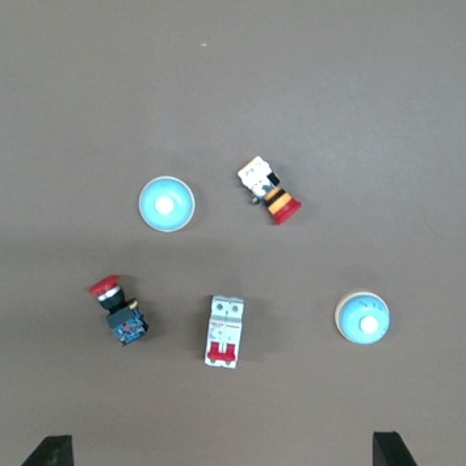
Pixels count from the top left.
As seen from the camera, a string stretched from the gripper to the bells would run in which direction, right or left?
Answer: left
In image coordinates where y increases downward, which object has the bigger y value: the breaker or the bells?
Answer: the breaker
